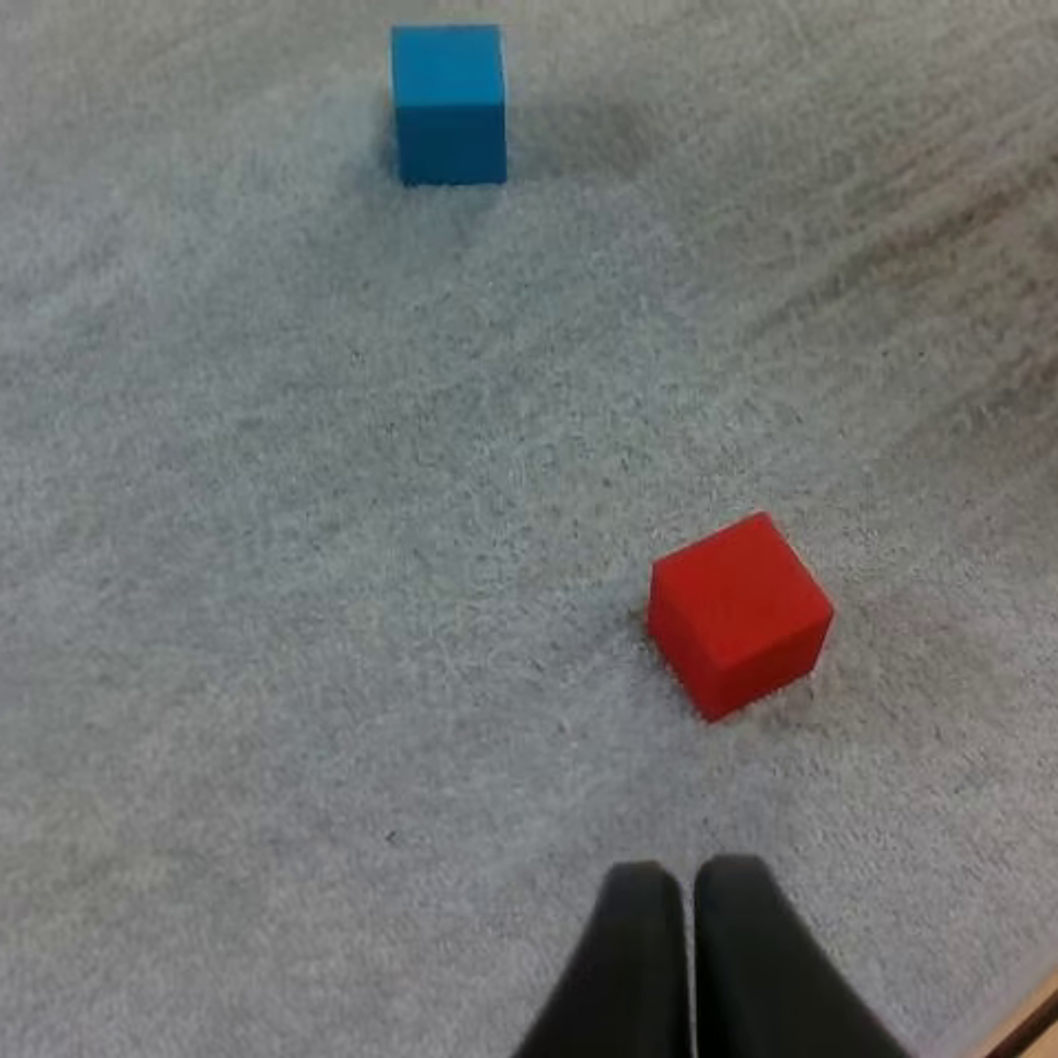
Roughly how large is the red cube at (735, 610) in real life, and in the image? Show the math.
Physical size ≈ 5.3 cm
Edges: (700, 540), (775, 690)
Size in the image = √((775 − 700)² + (690 − 540)²) = 168 px
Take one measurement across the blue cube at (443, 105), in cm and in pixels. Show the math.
Physical size ≈ 4.0 cm
Edges: (393, 108), (505, 103)
Size in the image = √((505 − 393)² + (108 − 103)²) = 112 px
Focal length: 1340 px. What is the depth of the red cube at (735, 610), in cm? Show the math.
Depth = focal length × physical size / size in the image = 1340 × 5.3 / 168 = 42.3 cm
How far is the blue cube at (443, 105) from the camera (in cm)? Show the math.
Depth = focal length × physical size / size in the image = 1340 × 4.0 / 112 = 47.9 cm
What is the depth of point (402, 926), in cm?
37.9
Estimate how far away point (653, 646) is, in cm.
42.4
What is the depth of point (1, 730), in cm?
40.4
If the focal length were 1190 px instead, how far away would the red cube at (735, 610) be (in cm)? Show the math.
Depth = focal length × physical size / size in the image = 1190 × 5.3 / 168 = 37.5 cm
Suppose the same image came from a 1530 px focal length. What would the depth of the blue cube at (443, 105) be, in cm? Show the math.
Depth = focal length × physical size / size in the image = 1530 × 4.0 / 112 = 54.6 cm
